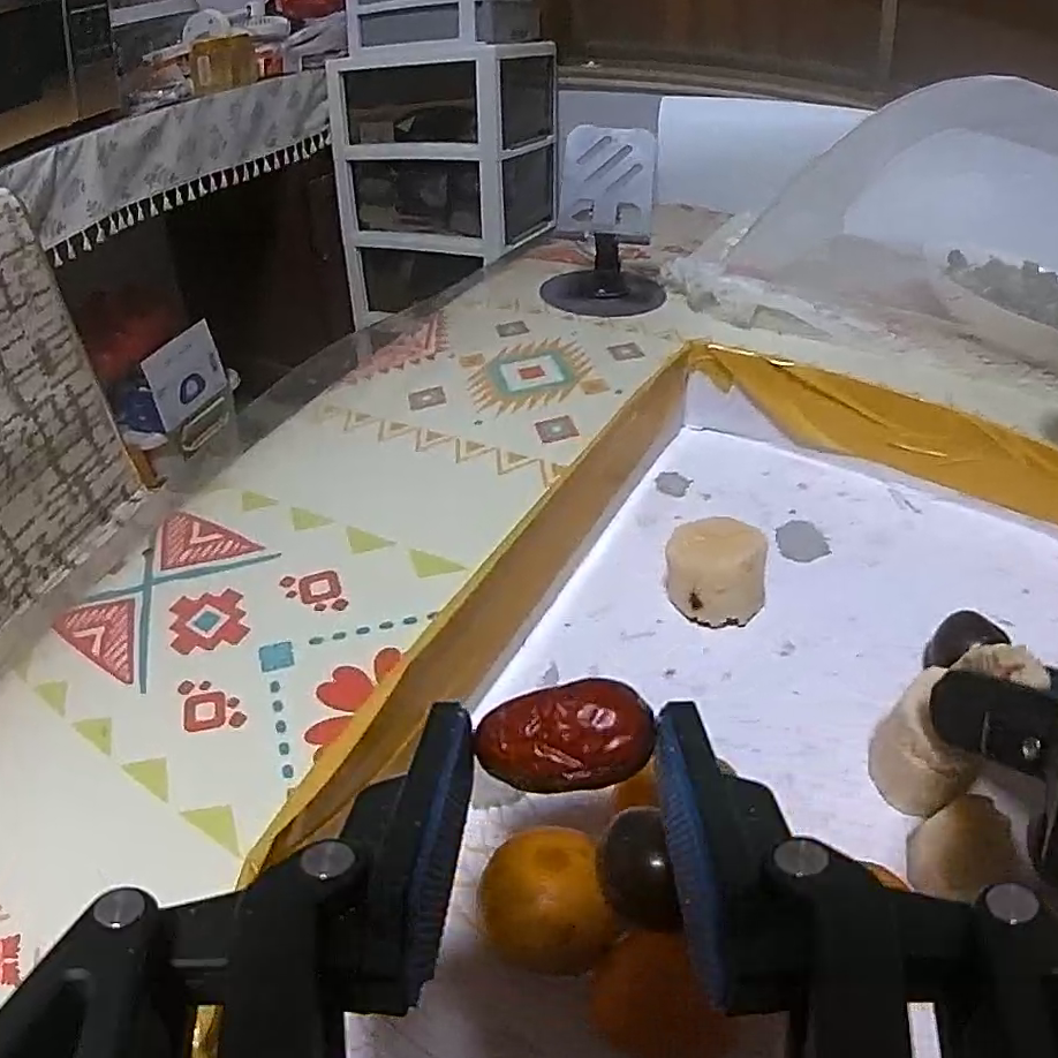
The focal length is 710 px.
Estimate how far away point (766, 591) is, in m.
0.240
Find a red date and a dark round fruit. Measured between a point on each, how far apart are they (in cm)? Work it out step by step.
Red date: at (588, 733), depth: about 11.4 cm
Dark round fruit: at (633, 853), depth: about 12.4 cm
Offset across the image: about 2.9 cm
Depth offset = 12.4 - 11.4 = 1.0 cm
Total distance = sqrt(offset across the image^2 + depth offset^2) = sqrt(2.9^2 + 1.0^2) = 3.1 cm
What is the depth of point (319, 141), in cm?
125.0
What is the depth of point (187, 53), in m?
0.960
